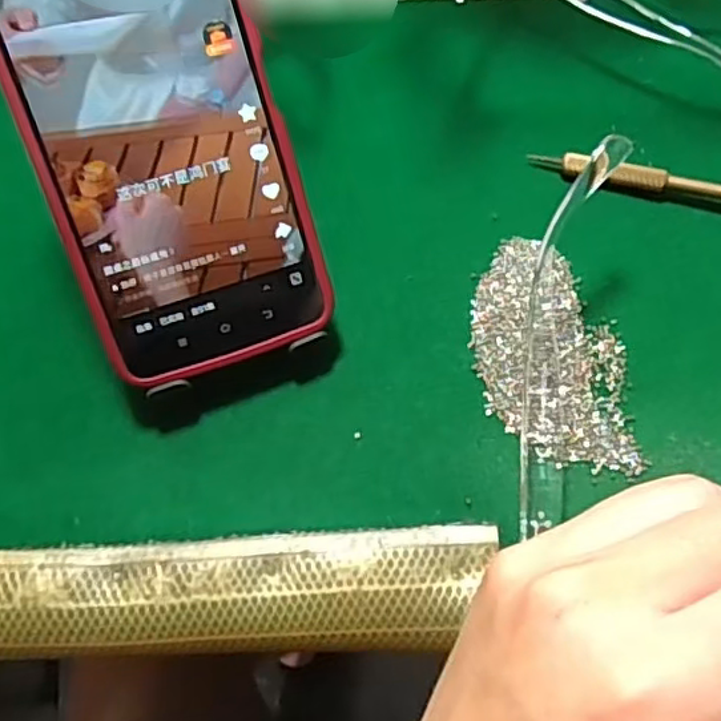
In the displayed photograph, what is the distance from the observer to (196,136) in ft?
0.807

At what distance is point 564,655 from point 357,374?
0.154 meters

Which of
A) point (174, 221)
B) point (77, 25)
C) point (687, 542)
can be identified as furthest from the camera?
point (174, 221)

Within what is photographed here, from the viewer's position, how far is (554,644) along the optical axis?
151 millimetres

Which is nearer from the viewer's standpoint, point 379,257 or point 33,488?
point 33,488

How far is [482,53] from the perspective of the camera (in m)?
0.337

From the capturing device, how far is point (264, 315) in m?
0.270

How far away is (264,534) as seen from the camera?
0.269 m

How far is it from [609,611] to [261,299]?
0.161 meters

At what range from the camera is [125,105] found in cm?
23.8

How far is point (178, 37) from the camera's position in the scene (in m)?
0.235

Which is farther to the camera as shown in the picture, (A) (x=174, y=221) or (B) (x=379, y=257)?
(B) (x=379, y=257)

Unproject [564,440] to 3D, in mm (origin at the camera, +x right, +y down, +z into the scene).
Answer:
(74, 29, 273)

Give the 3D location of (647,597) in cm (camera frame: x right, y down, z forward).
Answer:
(5.7, 4.7, 15.2)

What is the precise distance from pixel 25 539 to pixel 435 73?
25.5 centimetres

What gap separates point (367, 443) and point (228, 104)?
129 millimetres

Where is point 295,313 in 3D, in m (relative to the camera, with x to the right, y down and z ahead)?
(-0.023, -0.017, 0.271)

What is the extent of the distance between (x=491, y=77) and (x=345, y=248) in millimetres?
109

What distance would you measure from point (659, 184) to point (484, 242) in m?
0.075

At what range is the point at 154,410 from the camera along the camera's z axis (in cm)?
28.4

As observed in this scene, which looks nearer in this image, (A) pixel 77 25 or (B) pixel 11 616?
(A) pixel 77 25

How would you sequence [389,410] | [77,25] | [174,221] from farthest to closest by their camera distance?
[389,410] > [174,221] > [77,25]

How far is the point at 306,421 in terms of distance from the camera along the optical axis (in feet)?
0.929
